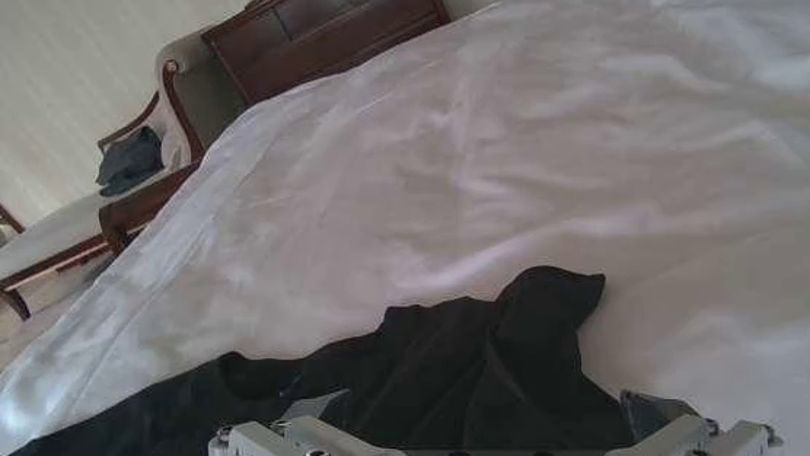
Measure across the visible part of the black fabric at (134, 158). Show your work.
Actual size ≈ 41.8 cm
Opposite edges: (96, 180), (161, 143)
Size in the image = √((161 − 96)² + (180 − 143)²) = 75 px
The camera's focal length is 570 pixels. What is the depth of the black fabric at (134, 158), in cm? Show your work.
Depth = focal length × actual size ÷ size in the image = 570 × 41.8 ÷ 75 = 317.7 cm
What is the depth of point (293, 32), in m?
2.815
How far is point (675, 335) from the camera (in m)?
0.306
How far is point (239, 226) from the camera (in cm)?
76.1
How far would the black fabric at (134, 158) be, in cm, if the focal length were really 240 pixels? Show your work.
Depth = focal length × actual size ÷ size in the image = 240 × 41.8 ÷ 75 = 133.8 cm
